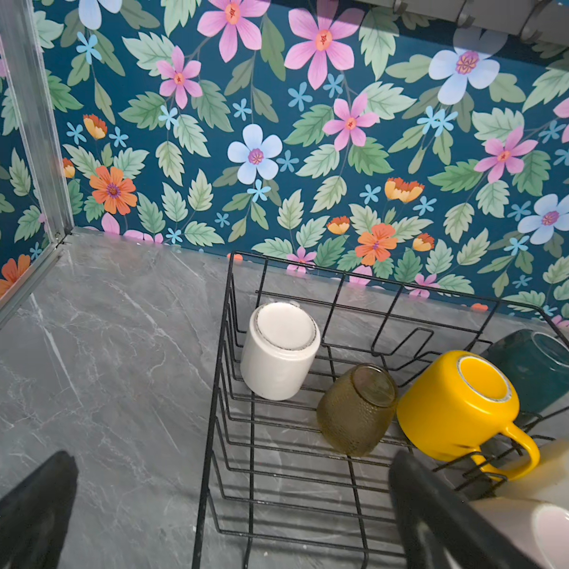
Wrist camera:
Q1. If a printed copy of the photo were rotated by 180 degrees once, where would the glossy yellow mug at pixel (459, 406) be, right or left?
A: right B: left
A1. B

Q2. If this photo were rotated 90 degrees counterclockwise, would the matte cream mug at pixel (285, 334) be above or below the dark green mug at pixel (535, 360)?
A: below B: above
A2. A

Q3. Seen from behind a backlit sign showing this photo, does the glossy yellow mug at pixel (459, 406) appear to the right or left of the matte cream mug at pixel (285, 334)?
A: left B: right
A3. A

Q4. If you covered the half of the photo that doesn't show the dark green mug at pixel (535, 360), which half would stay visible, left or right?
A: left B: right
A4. B

